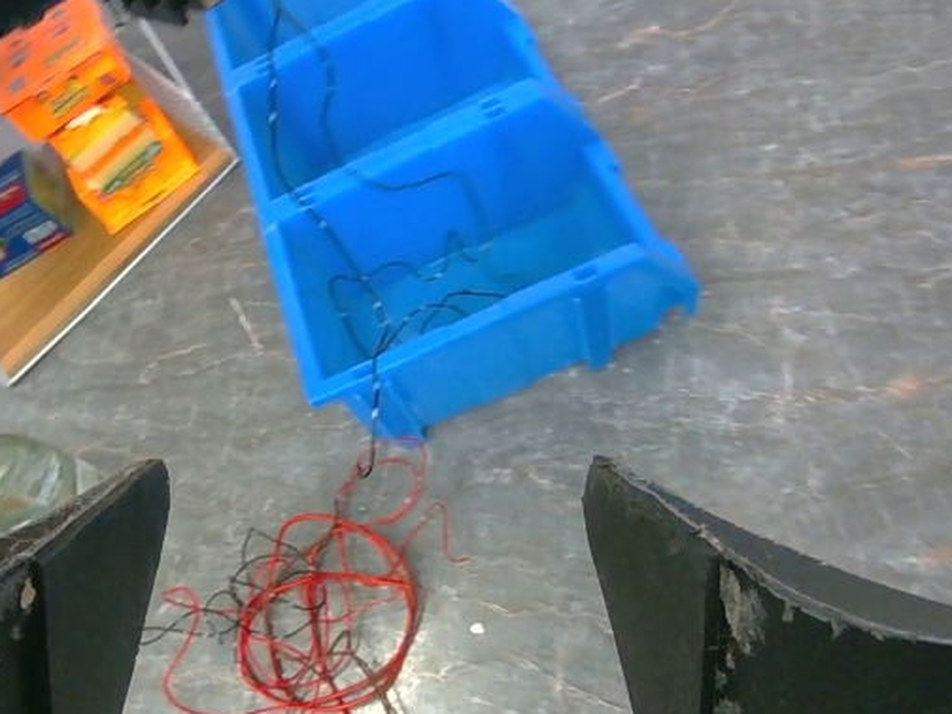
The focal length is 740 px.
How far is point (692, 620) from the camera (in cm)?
10.0
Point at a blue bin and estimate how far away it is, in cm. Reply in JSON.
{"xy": [465, 252], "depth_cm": 56.6}
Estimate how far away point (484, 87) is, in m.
0.63
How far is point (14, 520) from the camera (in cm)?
46.5
